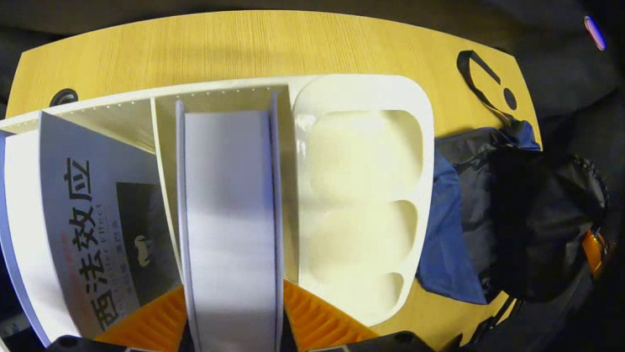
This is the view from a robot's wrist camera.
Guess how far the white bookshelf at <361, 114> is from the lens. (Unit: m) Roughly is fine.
0.17
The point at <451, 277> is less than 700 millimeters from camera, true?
yes
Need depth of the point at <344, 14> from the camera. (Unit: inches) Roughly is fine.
15
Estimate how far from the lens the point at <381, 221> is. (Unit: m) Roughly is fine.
0.19
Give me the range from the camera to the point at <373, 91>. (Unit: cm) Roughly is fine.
16
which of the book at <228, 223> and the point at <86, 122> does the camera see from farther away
point at <86, 122>
